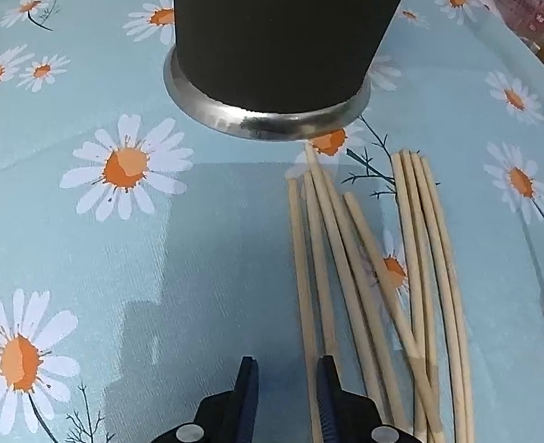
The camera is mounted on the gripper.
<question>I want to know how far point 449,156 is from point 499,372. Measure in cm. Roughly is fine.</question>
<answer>Roughly 12 cm in a straight line.</answer>
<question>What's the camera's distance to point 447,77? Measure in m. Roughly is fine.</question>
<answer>About 0.22 m.</answer>
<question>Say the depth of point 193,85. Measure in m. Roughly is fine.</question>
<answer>Depth: 0.17 m.</answer>
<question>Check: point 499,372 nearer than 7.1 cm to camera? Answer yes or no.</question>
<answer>no</answer>
